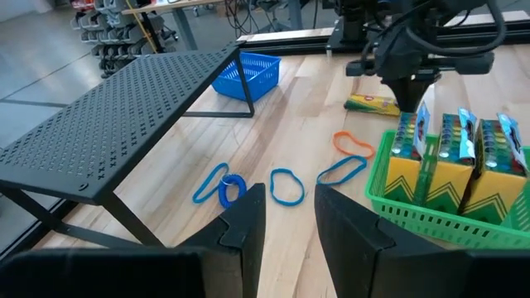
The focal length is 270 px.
Distance from the fingertips to the yellow crayon box at pixel 407,151: 17.7cm.
The forward offset of the green basket at pixel 469,233 from the gripper's fingertips along the approach axis is 10.4cm.
Looking through the camera, the small green-and-yellow crayon box at pixel 455,151 is about 22.7cm away.
In the photo, the small green-and-yellow crayon box at pixel 455,151 is found to the right of the gripper.
In its own frame, the gripper should go toward the green basket at pixel 469,233 by 17.2cm right and 9.6cm down.
